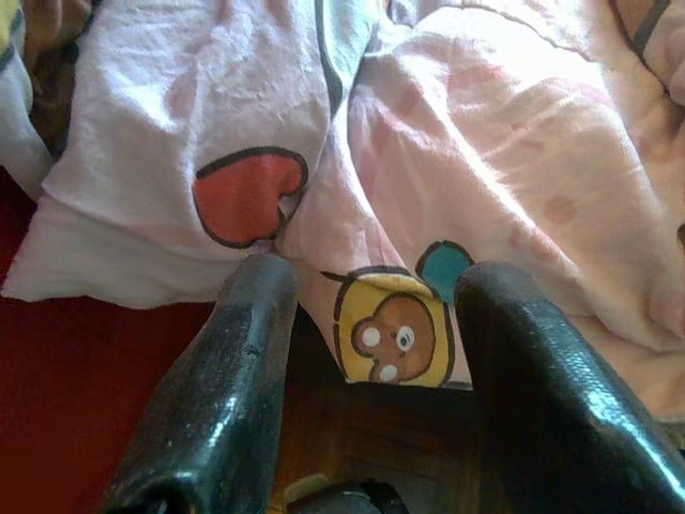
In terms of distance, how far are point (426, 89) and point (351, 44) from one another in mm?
44

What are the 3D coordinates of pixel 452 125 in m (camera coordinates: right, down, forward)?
(0.055, -0.066, 0.217)

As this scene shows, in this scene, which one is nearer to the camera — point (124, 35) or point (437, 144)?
point (124, 35)

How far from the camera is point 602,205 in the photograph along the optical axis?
203 mm

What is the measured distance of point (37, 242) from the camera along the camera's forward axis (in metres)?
0.177

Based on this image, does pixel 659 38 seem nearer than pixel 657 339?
No

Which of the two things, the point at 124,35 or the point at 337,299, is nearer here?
the point at 124,35

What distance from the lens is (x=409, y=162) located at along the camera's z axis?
0.709 feet

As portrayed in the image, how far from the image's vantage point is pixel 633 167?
0.199 meters

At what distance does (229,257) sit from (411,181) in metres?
0.101

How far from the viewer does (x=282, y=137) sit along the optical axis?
19.9 cm

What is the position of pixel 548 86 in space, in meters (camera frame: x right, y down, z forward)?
(0.104, -0.087, 0.217)

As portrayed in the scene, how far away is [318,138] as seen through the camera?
20.7cm

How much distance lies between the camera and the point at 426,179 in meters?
0.214

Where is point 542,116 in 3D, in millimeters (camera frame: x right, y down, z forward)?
(99, -70, 213)

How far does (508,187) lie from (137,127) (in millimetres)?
169

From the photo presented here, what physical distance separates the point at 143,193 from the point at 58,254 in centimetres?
4.5

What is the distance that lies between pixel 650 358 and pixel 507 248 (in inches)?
3.41

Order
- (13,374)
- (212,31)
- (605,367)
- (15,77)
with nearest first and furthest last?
(605,367) → (15,77) → (212,31) → (13,374)

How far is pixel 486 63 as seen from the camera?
224 mm

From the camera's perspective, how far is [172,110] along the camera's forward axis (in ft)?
0.571

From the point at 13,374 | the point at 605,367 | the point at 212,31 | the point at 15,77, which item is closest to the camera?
the point at 605,367
